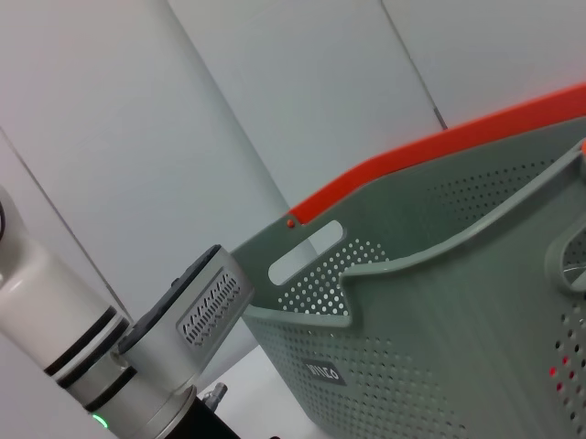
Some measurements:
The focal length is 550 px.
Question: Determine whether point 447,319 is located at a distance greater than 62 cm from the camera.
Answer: no

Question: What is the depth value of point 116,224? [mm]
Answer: 816 mm

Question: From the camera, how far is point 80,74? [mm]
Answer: 790 mm

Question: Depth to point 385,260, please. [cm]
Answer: 67.0 cm

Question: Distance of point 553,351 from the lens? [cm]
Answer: 30.2 cm

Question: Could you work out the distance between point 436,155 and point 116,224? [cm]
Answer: 47.9 cm

